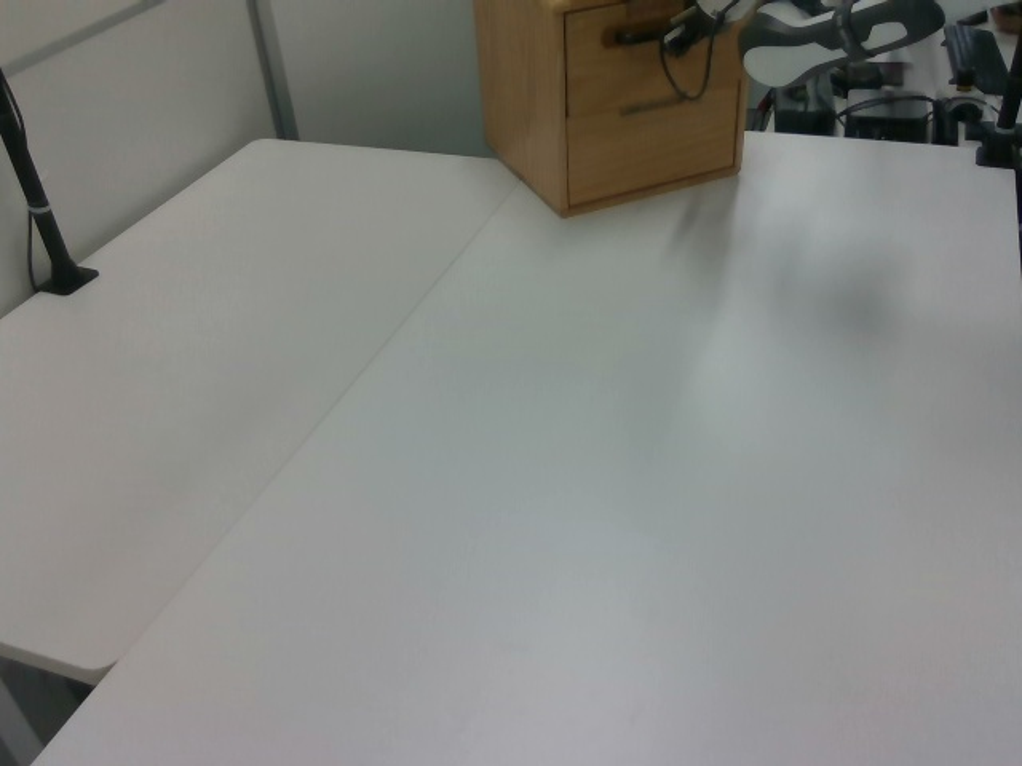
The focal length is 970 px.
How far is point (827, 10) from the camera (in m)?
1.16
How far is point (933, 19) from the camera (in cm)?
102.7
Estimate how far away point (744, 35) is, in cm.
118.2
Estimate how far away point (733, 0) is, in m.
1.24
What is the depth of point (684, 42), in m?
1.41
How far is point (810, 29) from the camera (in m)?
1.12
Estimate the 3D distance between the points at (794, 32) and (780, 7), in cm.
5.1
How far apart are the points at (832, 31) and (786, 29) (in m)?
0.06
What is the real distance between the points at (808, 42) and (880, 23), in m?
0.09
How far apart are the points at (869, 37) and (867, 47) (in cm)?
1.5
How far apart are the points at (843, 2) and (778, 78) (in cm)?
11.9
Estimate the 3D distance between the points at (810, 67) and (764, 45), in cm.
6.1
